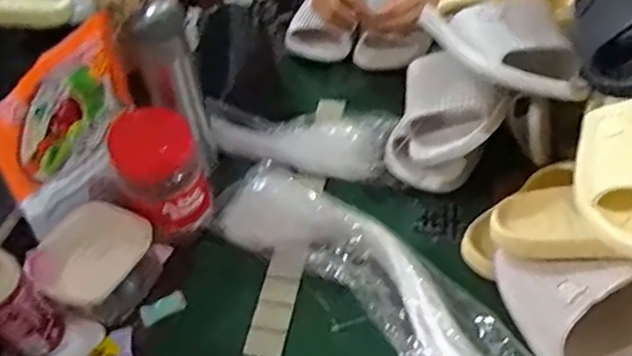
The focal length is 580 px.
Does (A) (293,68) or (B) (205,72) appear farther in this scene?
(A) (293,68)

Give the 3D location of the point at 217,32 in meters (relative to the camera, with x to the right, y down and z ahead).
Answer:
(-0.147, -0.216, 0.866)

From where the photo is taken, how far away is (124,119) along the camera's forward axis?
0.62m

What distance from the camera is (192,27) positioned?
2.688 ft

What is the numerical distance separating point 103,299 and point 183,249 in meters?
0.11

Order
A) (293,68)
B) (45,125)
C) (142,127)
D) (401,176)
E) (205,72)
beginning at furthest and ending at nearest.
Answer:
(293,68) > (205,72) > (401,176) > (142,127) > (45,125)

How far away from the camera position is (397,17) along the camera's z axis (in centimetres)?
84.6

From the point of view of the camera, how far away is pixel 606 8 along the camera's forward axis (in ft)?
1.69

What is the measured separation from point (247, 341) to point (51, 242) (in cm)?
23.0

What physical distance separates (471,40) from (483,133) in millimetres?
98

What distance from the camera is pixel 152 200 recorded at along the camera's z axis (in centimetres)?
62.1

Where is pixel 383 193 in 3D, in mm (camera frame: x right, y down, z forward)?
(83, 19, 704)

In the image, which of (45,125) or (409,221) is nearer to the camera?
(45,125)

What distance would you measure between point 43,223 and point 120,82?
0.17 metres

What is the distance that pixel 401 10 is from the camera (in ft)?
2.78

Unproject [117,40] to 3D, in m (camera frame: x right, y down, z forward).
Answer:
(-0.211, -0.147, 0.622)

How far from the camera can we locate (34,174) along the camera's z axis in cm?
56.2

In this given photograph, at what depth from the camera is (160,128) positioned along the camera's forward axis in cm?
60.6

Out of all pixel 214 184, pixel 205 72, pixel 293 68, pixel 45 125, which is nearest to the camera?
pixel 45 125

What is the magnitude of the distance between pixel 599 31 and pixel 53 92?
503mm

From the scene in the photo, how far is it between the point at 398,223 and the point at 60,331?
372 mm

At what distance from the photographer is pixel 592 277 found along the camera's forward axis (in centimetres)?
50.3

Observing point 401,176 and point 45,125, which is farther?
point 401,176
